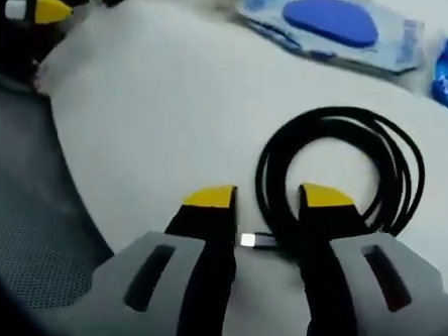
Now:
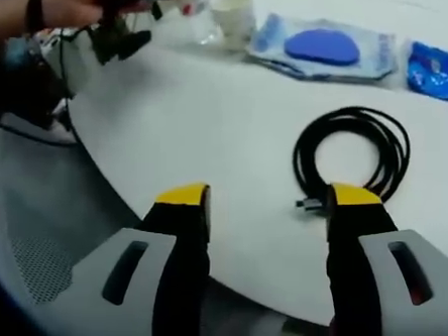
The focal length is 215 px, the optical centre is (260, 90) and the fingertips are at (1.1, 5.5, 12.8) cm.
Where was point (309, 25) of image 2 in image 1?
out of view
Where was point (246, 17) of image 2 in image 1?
out of view
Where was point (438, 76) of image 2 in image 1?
out of view
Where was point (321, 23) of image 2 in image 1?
out of view
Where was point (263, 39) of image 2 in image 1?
out of view
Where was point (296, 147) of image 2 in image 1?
[266, 149]
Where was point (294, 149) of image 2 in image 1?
[262, 151]
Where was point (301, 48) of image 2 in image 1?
[304, 16]
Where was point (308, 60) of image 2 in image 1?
[310, 31]
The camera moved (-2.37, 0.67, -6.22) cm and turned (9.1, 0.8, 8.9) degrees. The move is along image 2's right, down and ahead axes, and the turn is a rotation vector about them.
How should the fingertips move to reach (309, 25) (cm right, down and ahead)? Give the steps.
In image 1: out of view, so can't triangulate
Depth by eye ≈ 32.7 cm
Right of the camera ≈ 7.9 cm
Down from the camera ≈ -10.4 cm
Offset = (right, down, depth) - fingertips = (7.9, -10.4, 32.7) - (1.1, 5.5, 12.8) = (6.8, -15.9, 19.9) cm
Is that point where the fingertips would close? no
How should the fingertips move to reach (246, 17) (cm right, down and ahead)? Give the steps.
In image 1: out of view, so can't triangulate
Depth by eye ≈ 29.3 cm
Right of the camera ≈ -1.9 cm
Down from the camera ≈ -10.4 cm
Offset = (right, down, depth) - fingertips = (-1.9, -10.4, 29.3) - (1.1, 5.5, 12.8) = (-3.0, -15.9, 16.5) cm
Is that point where the fingertips would close? no
